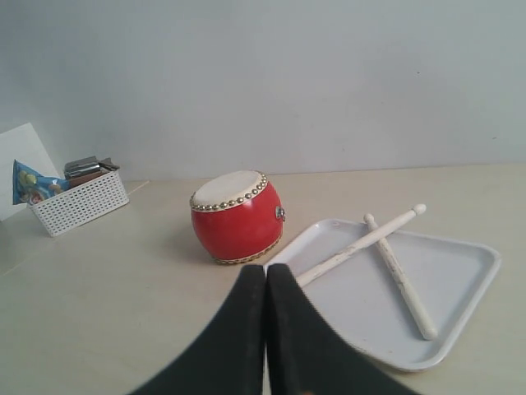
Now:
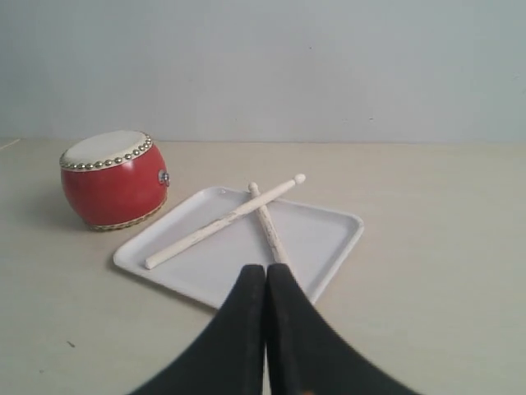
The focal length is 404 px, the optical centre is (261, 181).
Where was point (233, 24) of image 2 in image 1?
[337, 59]
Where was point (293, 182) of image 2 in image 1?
[413, 212]
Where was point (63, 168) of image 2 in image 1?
[193, 209]
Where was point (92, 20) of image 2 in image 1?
[208, 73]
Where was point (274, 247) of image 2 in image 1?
[400, 283]
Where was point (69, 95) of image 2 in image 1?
[190, 140]
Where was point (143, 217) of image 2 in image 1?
[263, 251]
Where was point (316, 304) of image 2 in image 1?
[455, 347]
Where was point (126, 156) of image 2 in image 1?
[246, 196]
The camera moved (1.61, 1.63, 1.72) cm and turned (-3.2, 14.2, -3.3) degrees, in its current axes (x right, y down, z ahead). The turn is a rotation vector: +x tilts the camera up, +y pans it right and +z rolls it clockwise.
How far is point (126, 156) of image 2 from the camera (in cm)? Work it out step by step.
In image 1: (246, 196)
Lens distortion: small
With the camera's turn undone = (246, 196) rotated by (3.2, -14.2, 3.3) degrees = (142, 170)
Disparity in x = 142 - 126 = 16 px
Pixels from centre = 142 - 261 = -119 px
Depth = (focal length * move right - pixels from centre * move ahead) / disparity = (404 * 1.61 - (-119) * 1.72) / 16 = (650.44 - (-204.68)) / 16 = 855.12 / 16 = 53.4 cm
